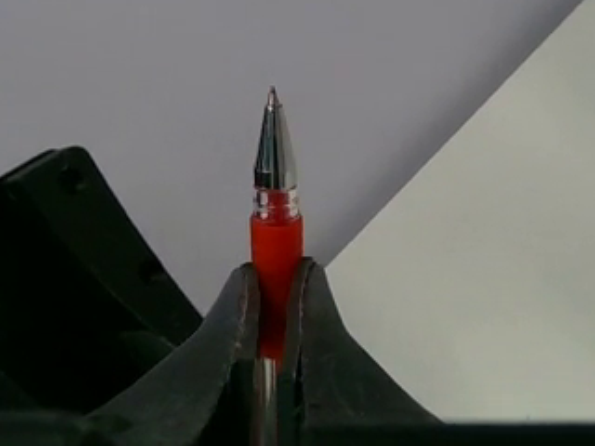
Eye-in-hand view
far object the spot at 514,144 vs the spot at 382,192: The spot at 382,192
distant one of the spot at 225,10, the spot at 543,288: The spot at 225,10
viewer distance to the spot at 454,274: 53.6 cm
